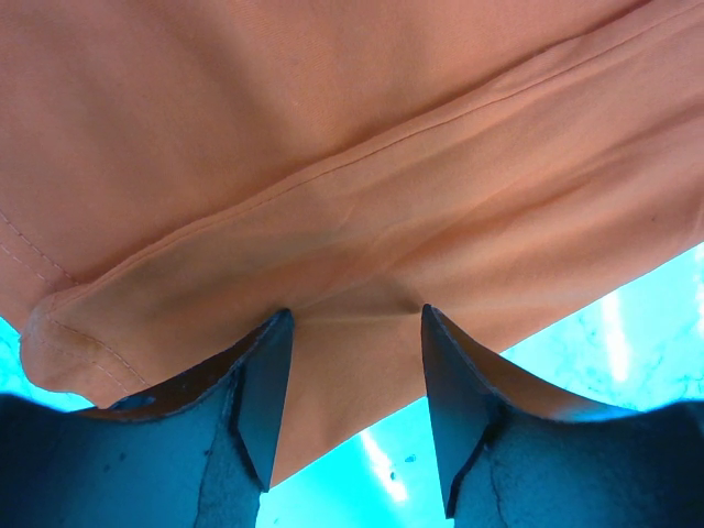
What's the distance to point (347, 55) from the camera position? Use meters. Reply in plain English. The distance from the camera to point (347, 55) is 0.124 meters.
What's the distance to point (73, 393) from the camera position? Use meters. Reply in plain English. In camera coordinates, point (73, 393) has a depth of 0.140 meters.
What's the additional depth of point (656, 250) compared with point (413, 31)? Use meters. Reply in plain English. From the camera, point (656, 250) is more distant than point (413, 31) by 0.048 meters.
How far does point (98, 385) lie from the point of view of this shot? Use meters. Reply in plain English. Relative to the camera, point (98, 385) sits at a depth of 0.141 meters.
How far from point (656, 250) is point (98, 385)? Use meters. Reply in plain English. The estimated distance from point (656, 250) to point (98, 385) is 0.214 meters.
dist point (429, 349) to point (347, 55)? Use meters. Reply in plain English. As the crow flies, point (429, 349) to point (347, 55) is 0.090 meters.
